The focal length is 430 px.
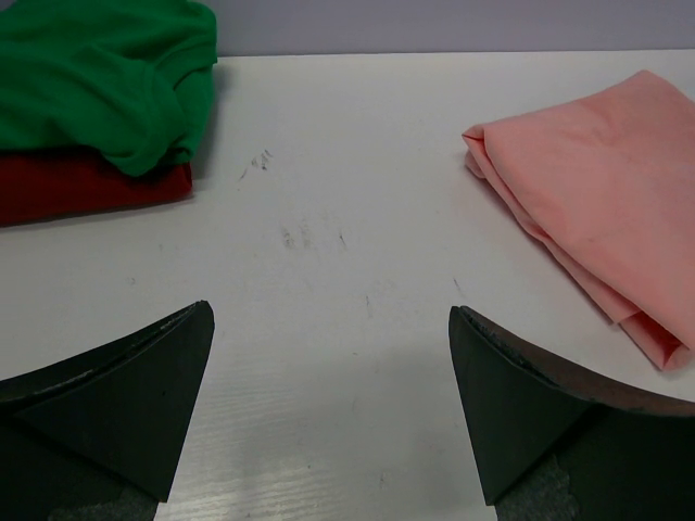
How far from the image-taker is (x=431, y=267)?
29.6cm

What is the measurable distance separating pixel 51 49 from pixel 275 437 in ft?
1.043

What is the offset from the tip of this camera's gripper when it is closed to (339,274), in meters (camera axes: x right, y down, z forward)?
(0.002, -0.010, 0.138)

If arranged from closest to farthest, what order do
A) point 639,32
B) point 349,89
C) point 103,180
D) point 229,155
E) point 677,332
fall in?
1. point 677,332
2. point 103,180
3. point 229,155
4. point 349,89
5. point 639,32

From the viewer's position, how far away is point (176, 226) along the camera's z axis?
303 millimetres

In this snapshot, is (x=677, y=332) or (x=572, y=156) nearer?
(x=677, y=332)

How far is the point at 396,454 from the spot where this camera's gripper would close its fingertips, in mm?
113

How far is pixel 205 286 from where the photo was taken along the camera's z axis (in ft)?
0.899

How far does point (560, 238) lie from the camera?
29.5 centimetres

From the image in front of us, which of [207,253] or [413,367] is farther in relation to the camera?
[207,253]

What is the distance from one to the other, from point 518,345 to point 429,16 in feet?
1.490

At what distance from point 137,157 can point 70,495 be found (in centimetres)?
24.7

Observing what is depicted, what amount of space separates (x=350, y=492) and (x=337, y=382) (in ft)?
0.186

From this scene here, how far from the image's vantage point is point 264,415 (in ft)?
0.745

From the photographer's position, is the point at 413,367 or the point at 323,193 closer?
the point at 413,367

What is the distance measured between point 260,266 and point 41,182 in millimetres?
155

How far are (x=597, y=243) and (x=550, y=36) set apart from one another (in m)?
0.339

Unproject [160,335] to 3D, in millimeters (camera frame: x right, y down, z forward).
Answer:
(-48, 19, 109)

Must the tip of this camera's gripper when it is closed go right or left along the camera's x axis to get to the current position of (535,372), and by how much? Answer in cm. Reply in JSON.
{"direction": "right", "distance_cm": 4.5}

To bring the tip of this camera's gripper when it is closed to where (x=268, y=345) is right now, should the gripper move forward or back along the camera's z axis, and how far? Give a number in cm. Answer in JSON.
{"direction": "forward", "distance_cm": 10.3}

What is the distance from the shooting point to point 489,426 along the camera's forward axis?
11.0 cm

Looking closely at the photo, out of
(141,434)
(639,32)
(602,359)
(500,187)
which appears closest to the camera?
(141,434)

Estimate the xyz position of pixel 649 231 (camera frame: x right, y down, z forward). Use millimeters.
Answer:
(212, -22, 293)

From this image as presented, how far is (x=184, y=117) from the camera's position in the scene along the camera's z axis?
297 millimetres

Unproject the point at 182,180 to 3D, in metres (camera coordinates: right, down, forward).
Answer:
(-0.118, -0.060, 0.307)

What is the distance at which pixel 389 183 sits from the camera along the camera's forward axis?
0.345m

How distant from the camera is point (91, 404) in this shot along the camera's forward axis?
80mm
